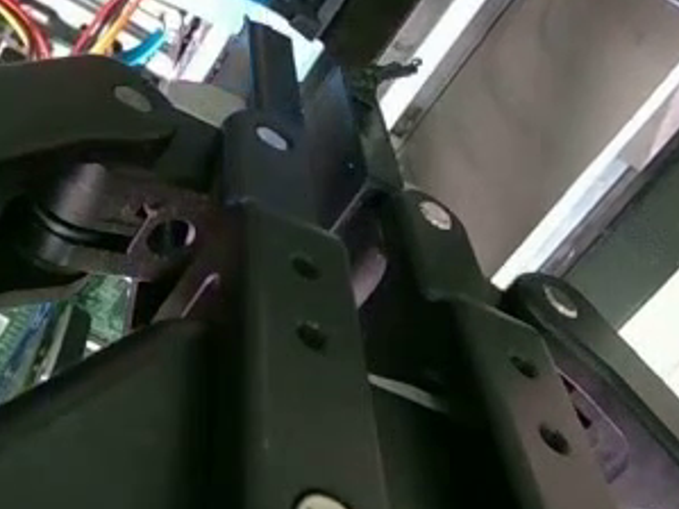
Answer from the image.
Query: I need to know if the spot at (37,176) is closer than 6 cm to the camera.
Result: No.
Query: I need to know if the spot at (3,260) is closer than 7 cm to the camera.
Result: No.
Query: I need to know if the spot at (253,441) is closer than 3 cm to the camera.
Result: No.
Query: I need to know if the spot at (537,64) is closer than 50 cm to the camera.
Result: Yes.
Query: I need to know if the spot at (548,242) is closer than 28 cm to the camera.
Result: Yes.
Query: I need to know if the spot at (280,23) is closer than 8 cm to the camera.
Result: No.
